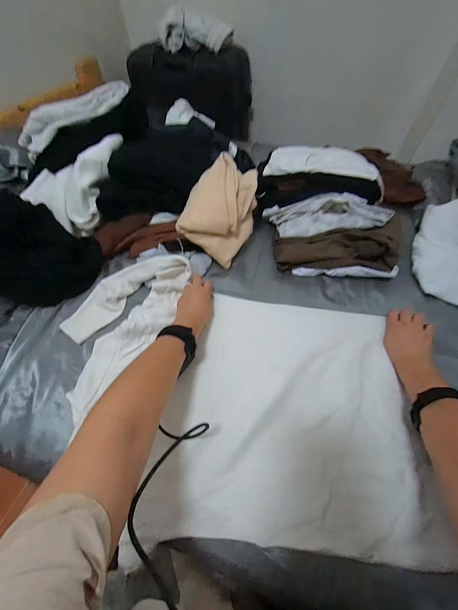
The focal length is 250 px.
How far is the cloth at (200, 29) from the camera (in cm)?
91.8
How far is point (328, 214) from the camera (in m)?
0.591
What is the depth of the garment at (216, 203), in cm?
61.4
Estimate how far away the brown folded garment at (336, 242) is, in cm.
59.5
